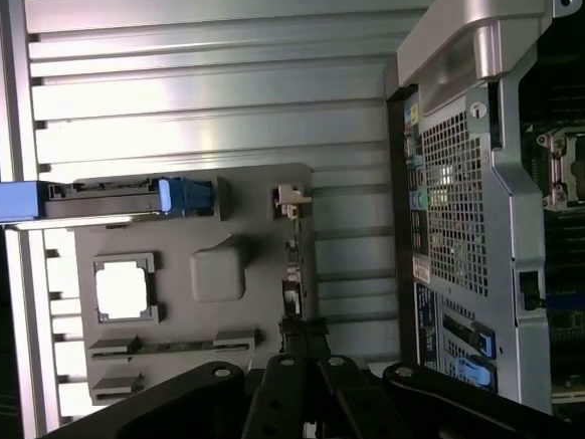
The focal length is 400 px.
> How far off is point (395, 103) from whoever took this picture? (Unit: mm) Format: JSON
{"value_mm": 345}
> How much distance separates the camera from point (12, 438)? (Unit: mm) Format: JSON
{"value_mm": 1235}
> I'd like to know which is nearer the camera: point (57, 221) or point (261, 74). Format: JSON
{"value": "point (57, 221)"}
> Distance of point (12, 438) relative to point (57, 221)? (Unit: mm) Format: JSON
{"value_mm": 1466}
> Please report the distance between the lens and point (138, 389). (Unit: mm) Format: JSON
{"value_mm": 350}
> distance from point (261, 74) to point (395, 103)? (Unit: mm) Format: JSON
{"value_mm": 122}
